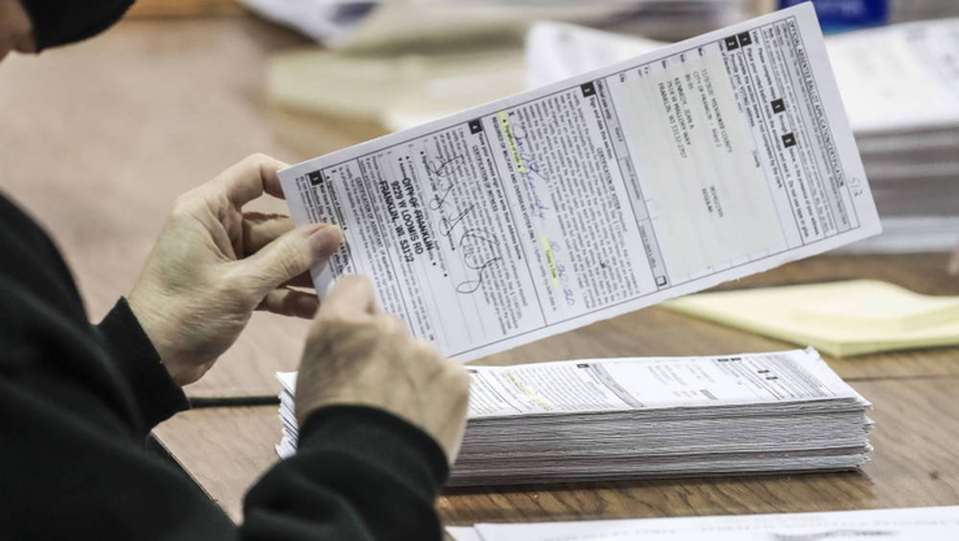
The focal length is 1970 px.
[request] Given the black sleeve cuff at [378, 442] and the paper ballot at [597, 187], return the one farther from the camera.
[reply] The paper ballot
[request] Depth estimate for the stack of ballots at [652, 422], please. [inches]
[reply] Approximately 33.5 inches
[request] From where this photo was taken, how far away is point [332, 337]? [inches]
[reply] Approximately 30.2 inches
